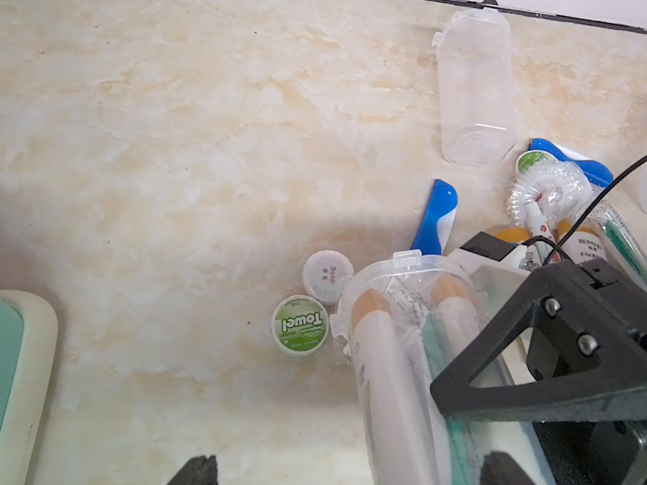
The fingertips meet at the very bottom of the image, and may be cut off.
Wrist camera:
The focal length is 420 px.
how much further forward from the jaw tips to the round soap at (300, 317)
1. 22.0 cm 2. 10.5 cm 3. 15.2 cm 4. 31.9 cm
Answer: 1. 22.0 cm
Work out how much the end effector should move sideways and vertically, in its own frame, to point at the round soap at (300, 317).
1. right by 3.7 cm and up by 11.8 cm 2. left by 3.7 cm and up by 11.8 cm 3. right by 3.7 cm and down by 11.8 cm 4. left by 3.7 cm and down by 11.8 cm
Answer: 4. left by 3.7 cm and down by 11.8 cm
